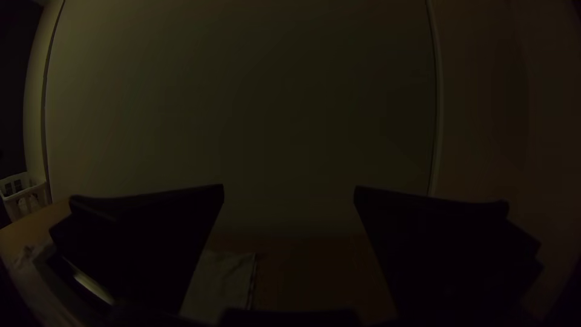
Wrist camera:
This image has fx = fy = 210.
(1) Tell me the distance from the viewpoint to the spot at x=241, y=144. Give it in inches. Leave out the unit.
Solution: 21.6
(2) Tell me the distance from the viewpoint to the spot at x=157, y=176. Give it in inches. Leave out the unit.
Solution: 21.3
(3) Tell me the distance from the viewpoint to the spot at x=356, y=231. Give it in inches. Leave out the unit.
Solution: 23.1
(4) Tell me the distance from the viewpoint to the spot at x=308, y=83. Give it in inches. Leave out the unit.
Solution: 21.4
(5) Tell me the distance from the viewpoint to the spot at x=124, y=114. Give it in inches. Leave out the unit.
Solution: 20.3
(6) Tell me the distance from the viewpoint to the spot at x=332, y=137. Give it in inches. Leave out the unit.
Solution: 22.0
